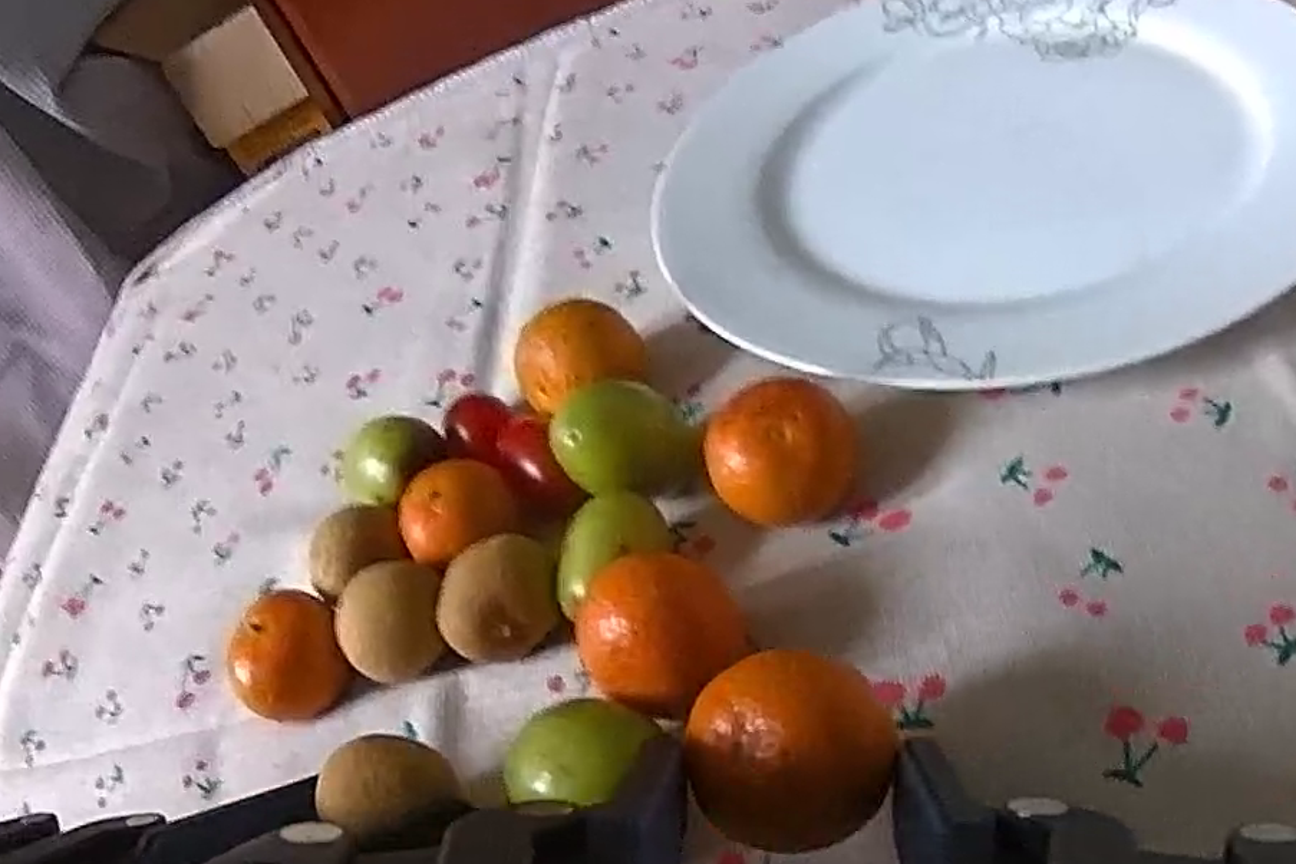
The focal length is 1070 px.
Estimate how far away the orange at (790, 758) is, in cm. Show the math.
Real size ≈ 2.7 cm
Edges: (790, 649), (790, 853)
Size in the image = 853 − 649 = 204 px
Depth = focal length × real size / size in the image = 1070 × 2.7 / 204 = 14.2 cm
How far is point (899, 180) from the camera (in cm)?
29.3
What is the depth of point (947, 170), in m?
0.287
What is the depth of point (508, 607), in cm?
22.2
